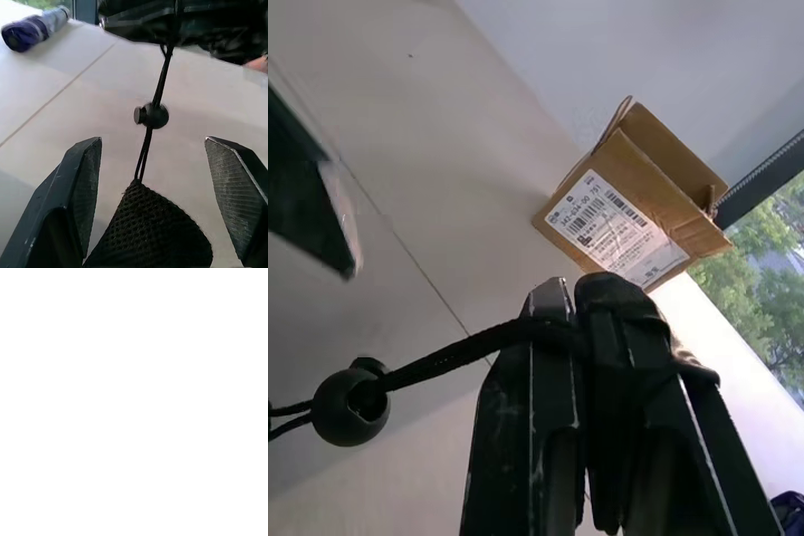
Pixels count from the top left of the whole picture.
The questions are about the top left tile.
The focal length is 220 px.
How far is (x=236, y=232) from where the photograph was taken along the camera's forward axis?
2.81 inches

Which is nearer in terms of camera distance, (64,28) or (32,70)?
(32,70)

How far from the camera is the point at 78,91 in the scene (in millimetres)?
350

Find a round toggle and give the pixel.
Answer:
(152, 115)

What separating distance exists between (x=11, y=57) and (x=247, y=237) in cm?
43.8

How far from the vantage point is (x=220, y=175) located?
87 millimetres

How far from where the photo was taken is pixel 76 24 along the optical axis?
538mm

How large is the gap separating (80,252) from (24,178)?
0.620 ft

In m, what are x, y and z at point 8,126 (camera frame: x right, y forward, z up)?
(-0.158, 0.277, 0.010)

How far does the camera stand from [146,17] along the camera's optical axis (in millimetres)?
97

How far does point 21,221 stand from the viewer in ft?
0.197

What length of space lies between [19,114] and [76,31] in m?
0.299

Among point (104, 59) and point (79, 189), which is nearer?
point (79, 189)

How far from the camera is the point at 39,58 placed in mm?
394

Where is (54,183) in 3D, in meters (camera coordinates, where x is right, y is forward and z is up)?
(-0.023, 0.064, -0.015)

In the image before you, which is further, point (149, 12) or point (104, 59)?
point (104, 59)

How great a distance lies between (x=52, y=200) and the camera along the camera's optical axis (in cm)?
6.0
